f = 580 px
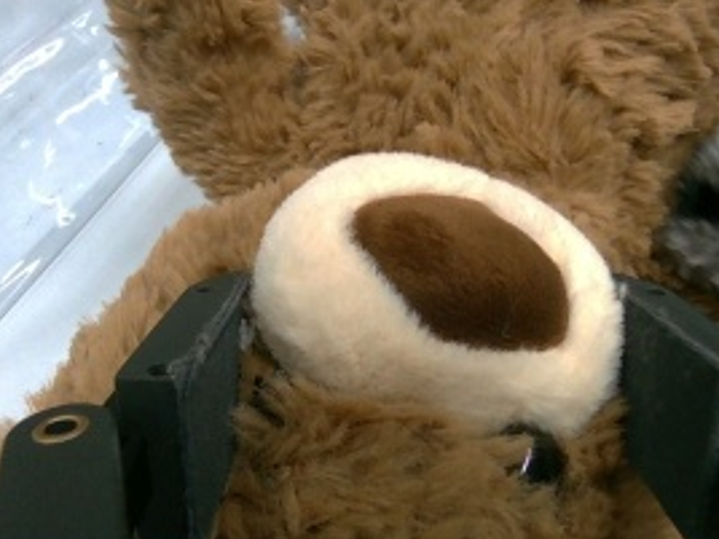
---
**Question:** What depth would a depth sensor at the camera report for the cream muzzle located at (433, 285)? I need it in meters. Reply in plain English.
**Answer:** 0.089 meters.

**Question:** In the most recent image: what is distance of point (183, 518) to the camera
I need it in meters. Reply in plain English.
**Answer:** It's roughly 0.072 meters from the lens.

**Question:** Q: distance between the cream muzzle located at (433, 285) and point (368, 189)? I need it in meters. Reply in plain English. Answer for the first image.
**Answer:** 0.020 meters

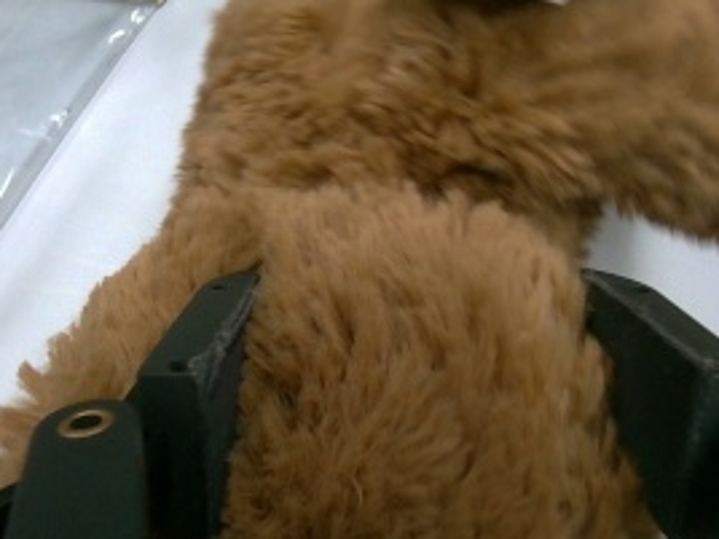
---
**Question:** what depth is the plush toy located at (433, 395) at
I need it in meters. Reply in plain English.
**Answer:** I'd say 0.084 meters.

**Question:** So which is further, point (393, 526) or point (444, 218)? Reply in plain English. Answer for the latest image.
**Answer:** Looks like point (444, 218).

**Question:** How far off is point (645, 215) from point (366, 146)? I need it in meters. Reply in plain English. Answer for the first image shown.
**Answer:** approx 0.070 meters

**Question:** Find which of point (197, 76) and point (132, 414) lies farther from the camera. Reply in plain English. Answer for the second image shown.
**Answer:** Farther: point (197, 76)

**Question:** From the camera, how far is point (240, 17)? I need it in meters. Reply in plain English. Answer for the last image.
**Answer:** That's 0.168 meters.

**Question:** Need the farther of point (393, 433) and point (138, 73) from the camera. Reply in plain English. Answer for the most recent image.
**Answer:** Probably point (138, 73).

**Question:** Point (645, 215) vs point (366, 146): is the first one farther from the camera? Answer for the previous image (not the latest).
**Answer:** no

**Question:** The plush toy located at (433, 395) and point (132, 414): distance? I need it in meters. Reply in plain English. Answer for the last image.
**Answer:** Best guess: 0.040 meters.

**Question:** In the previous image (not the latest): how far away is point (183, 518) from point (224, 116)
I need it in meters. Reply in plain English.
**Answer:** Somewhere around 0.116 meters.

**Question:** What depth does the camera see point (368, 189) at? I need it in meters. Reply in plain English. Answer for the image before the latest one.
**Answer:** The camera is 0.096 meters from point (368, 189).

